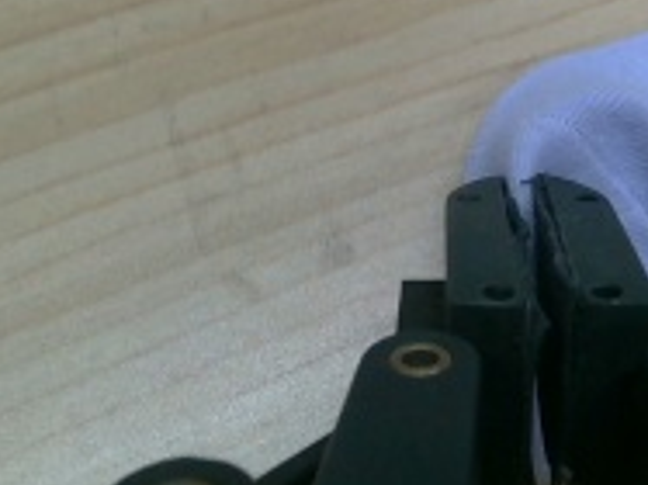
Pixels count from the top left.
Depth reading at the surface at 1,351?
~0.128 m.
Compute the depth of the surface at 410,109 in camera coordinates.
~0.136 m.
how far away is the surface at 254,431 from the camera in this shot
~0.120 m.
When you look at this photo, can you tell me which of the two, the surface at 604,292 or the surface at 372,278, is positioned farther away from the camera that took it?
The surface at 372,278.
